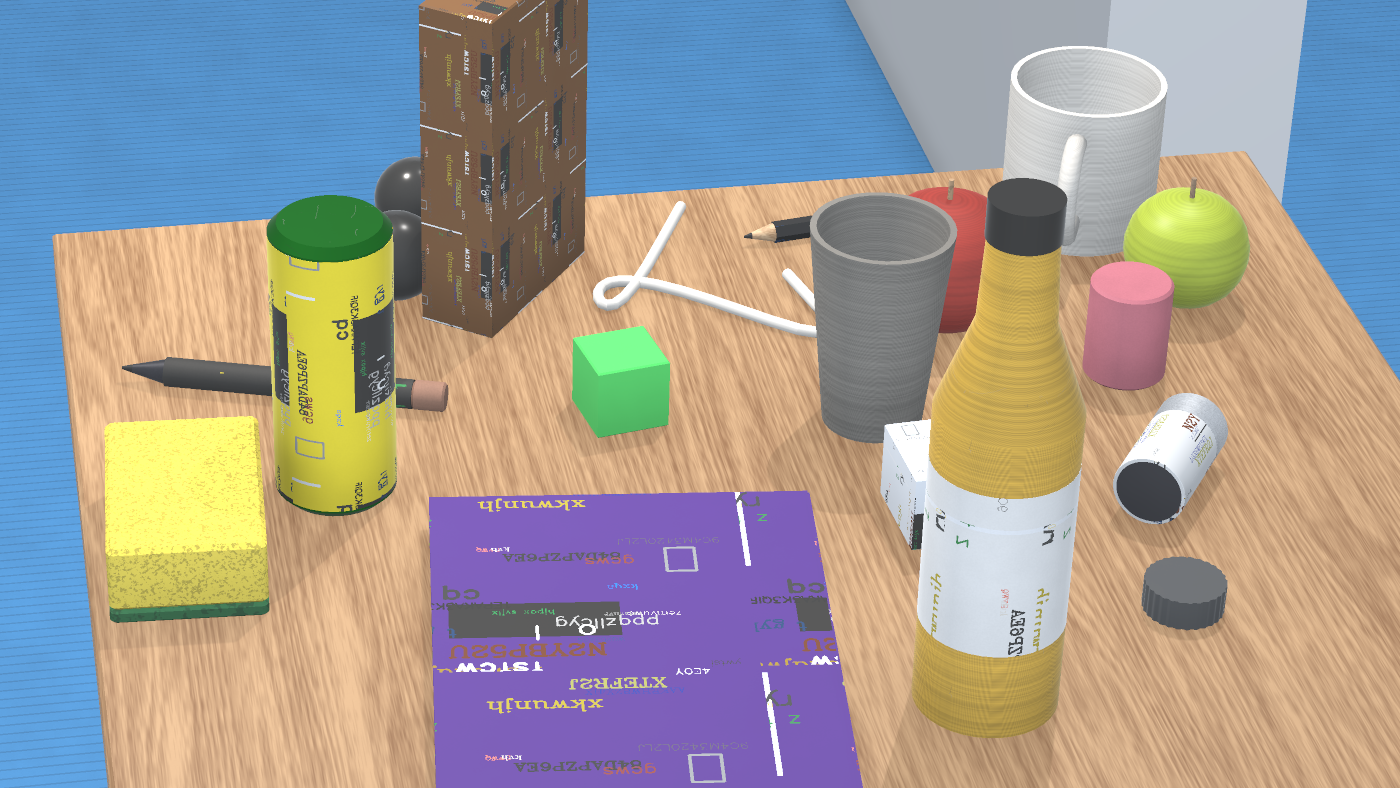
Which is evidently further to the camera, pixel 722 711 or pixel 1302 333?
pixel 1302 333

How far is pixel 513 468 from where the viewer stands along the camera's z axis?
165.8cm

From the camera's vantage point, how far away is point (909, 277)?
1630mm

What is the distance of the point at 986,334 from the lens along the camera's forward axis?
142.3 cm

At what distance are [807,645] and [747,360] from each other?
0.804ft

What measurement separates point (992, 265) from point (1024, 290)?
15 millimetres

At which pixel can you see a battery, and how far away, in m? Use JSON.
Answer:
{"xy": [1170, 458], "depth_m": 1.622}

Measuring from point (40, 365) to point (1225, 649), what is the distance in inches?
67.37

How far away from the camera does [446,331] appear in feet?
5.762

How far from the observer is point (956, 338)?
1.764 metres

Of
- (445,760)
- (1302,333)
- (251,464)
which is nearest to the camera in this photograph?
(445,760)

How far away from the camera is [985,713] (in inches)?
58.81

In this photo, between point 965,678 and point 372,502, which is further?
point 372,502

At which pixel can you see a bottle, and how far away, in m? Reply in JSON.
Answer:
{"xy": [1002, 487], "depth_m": 1.437}

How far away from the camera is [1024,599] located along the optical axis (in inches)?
57.71

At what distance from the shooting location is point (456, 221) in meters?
1.727

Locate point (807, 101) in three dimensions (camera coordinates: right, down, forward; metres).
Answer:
(0.101, -0.275, 3.524)

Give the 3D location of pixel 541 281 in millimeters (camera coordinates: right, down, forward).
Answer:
(-76, -54, 1785)

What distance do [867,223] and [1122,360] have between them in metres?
0.139
